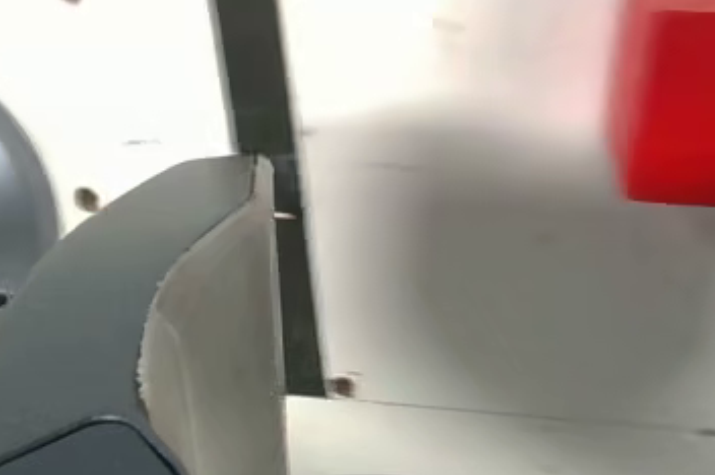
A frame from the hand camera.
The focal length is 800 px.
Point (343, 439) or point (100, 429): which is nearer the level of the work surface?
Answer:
Point (343, 439) is lower.
